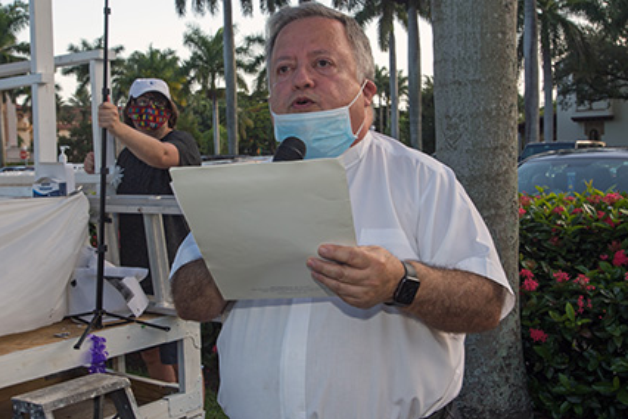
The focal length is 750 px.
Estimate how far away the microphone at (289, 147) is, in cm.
188.8
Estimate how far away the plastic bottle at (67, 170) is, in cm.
367.5
